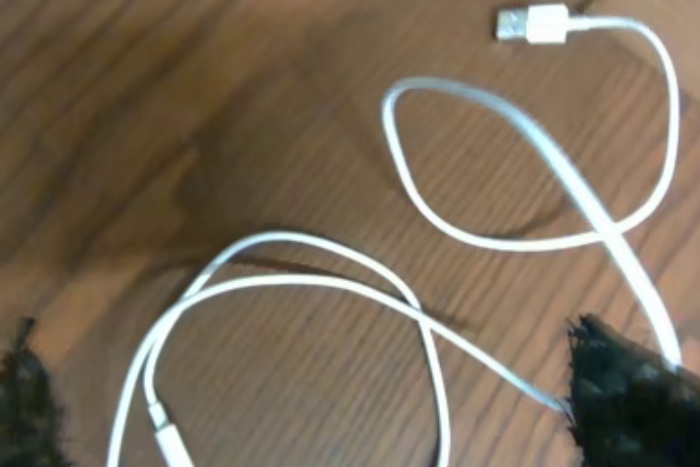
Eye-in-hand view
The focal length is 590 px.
Check: the plug at pixel column 538, row 22 lies to the left of the end effector?
no

In the direction the fingers point, how far is the plug at pixel column 538, row 22 ahead of the jaws?
roughly 7.1 inches

in gripper-cam coordinates, is the plug at pixel column 538, row 22 an up move or a down move?
up

